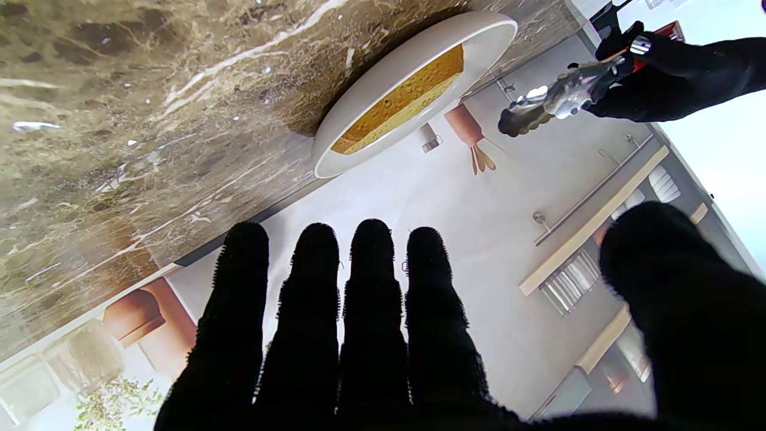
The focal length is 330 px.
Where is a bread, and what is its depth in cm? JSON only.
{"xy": [416, 93], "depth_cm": 31.2}
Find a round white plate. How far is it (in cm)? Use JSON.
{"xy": [405, 58], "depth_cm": 24.8}
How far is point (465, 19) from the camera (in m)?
0.249
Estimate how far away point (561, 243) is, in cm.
78.3
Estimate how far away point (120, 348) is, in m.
0.533
